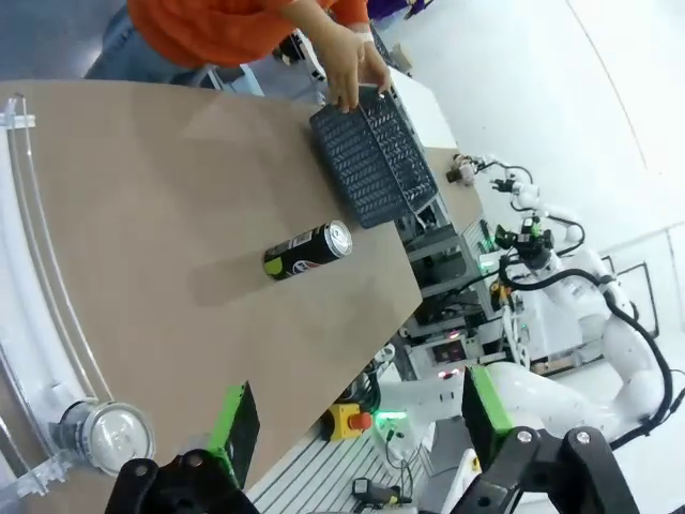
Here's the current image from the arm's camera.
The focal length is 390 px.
Question: How much farther than the surface at (513,366) is the surface at (537,172) from the camera? Report lengths in m. Answer in JSON.
Answer: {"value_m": 2.747}

Question: Estimate depth: the surface at (488,20). Report lengths in m. Answer in JSON.
Answer: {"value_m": 3.290}

Question: How far back from the lens is the surface at (191,268)? Report lengths in m. Answer in JSON.
Answer: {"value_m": 0.486}

Question: Tell me how far into the scene the surface at (211,299) sits, measured from the camera. Report lengths in m. Answer in JSON.
Answer: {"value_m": 0.503}

Question: Which of these two is further from the camera: the surface at (181,125), the surface at (618,58)? Answer in JSON.
Answer: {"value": "surface at (618,58)"}

